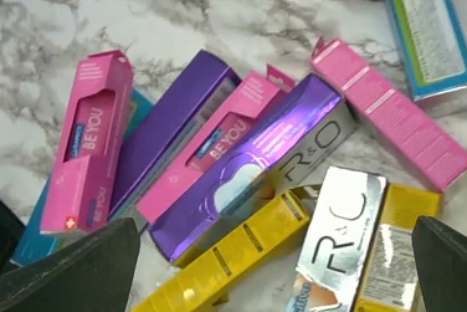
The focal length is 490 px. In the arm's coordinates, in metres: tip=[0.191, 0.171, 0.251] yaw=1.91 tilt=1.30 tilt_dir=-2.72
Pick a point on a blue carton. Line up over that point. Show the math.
Blue carton: at (434, 50)
Going straight down, the gripper lands at: (380, 308)
Offset right in the picture ≈ 0.060 m
Offset up in the picture ≈ 0.188 m
Picture right, in the arm's axes = (cos(yaw), sin(yaw)) = (cos(1.91), sin(1.91)) = (-0.333, 0.943)
Picture up, in the arm's axes = (-sin(yaw), cos(yaw)) = (-0.943, -0.333)
Move = offset right × picture right + offset up × picture up = 0.060 × (-0.333, 0.943) + 0.188 × (-0.943, -0.333) = (-0.197, -0.006) m
Target = tip + move = (0.191, 0.171) + (-0.197, -0.006) = (-0.006, 0.165) m
Length of the move = √((-0.197)² + (-0.006)²) = 0.197 m
Lined up to begin with (within 0.02 m)? 0.197 ≥ 0.02, so no
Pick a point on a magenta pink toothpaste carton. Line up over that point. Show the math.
Magenta pink toothpaste carton: at (97, 112)
Going straight down, the gripper lands at: (380, 308)
Offset right in the picture ≈ -0.226 m
Offset up in the picture ≈ 0.174 m
Picture right, in the arm's axes = (cos(yaw), sin(yaw)) = (cos(1.91), sin(1.91)) = (-0.333, 0.943)
Picture up, in the arm's axes = (-sin(yaw), cos(yaw)) = (-0.943, -0.333)
Move = offset right × picture right + offset up × picture up = -0.226 × (-0.333, 0.943) + 0.174 × (-0.943, -0.333) = (-0.089, -0.271) m
Target = tip + move = (0.191, 0.171) + (-0.089, -0.271) = (0.102, -0.100) m
Length of the move = √((-0.089)² + (-0.271)²) = 0.285 m
Lined up to begin with (within 0.02 m)? 0.285 ≥ 0.02, so no
